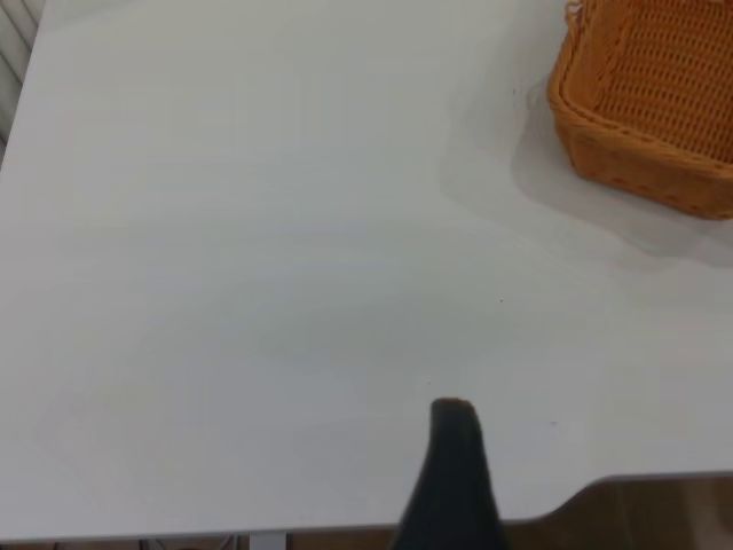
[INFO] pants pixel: No pants visible.
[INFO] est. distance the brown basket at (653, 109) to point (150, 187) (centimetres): 42.3
